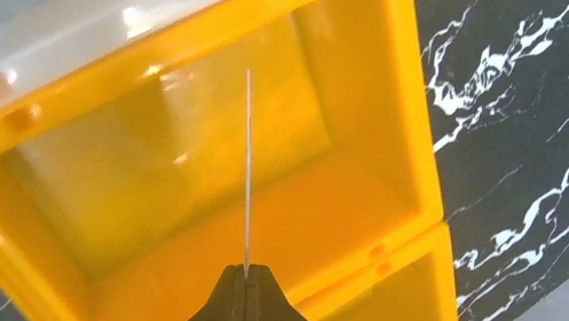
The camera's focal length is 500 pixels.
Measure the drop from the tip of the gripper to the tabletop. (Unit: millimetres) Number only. 107
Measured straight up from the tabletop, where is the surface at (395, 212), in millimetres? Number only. 69
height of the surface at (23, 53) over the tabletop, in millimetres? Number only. 79
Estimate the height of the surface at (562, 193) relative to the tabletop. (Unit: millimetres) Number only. 0
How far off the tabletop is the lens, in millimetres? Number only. 219
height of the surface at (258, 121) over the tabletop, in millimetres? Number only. 0
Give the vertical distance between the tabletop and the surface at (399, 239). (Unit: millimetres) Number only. 78
